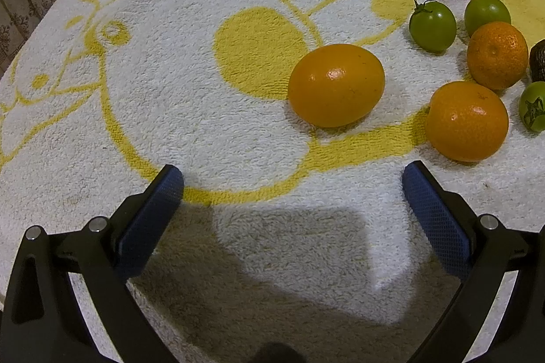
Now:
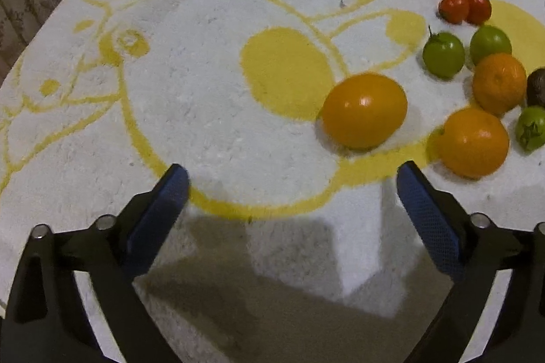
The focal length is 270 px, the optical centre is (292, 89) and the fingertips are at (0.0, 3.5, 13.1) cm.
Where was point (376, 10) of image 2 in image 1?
out of view
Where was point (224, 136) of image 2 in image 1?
[190, 118]
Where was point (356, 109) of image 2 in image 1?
[324, 83]
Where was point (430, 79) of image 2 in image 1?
[418, 53]
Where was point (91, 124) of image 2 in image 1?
[73, 113]
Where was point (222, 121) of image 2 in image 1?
[189, 103]
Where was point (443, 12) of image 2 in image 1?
out of view
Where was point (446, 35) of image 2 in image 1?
[433, 4]
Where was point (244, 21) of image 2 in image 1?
[221, 5]
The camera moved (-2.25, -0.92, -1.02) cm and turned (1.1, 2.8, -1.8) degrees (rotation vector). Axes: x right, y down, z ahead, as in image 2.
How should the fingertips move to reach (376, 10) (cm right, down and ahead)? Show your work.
In image 1: out of view, so can't triangulate
Depth ≈ 20.6 cm
Right of the camera ≈ 6.9 cm
Down from the camera ≈ -6.5 cm
Offset = (right, down, depth) - fingertips = (6.9, -6.5, 20.6) - (0.0, 3.5, 13.1) = (6.9, -10.0, 7.5) cm
Between the fingers? no
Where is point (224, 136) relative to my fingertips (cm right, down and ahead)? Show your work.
In image 1: (190, 118)
Lens distortion: small
Corrected for the turn = (190, 118) rotated by (-1.1, -2.8, 1.8) degrees = (173, 120)
Parallax in x = 173 - 224 = -51 px
Pixels from centre = 173 - 292 = -119 px
Depth = (focal length × move right - pixels from centre × move ahead) / parallax = (270 × (-2.25) - (-119) × (-1.02)) / (-51) = (-607.5 - 121.38) / (-51) = -728.88 / (-51) = 14.3 cm
Right of the camera = (x - centre x) × depth / focal length = (224 - 292) × 14.3 / 270 = -3.6 cm
Down from the camera = (y - centre y) × depth / focal length = (136 - 89) × 14.3 / 270 = 2.5 cm
Offset = (right, down, depth) - fingertips = (-3.6, 2.5, 14.3) - (0.0, 3.5, 13.1) = (-3.6, -1.0, 1.2) cm
Between the fingers? maybe
